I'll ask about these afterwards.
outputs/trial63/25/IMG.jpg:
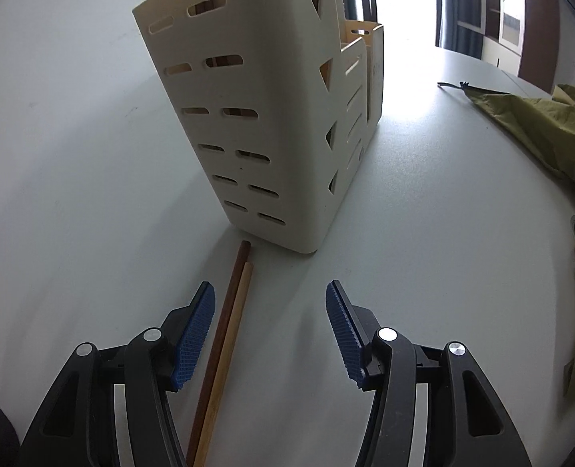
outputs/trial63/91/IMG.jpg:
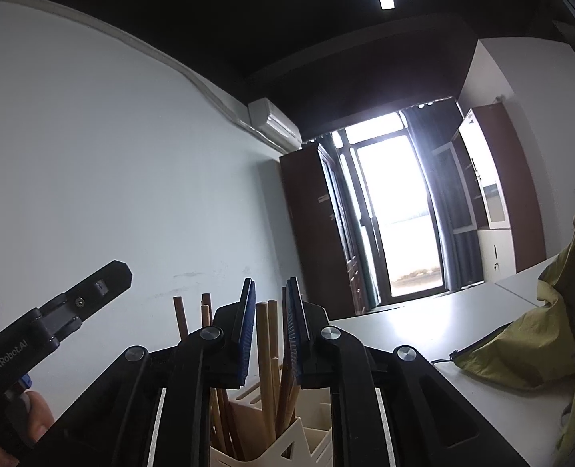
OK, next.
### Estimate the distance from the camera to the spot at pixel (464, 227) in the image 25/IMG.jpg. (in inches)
Approximately 6.3 in.

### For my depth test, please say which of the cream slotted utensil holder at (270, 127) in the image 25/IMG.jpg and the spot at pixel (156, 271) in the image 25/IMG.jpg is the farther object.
The spot at pixel (156, 271) in the image 25/IMG.jpg is farther.

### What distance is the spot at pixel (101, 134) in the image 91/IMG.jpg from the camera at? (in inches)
Close to 29.8 in.

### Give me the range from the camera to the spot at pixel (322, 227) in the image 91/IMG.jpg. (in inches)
Approximately 89.8 in.

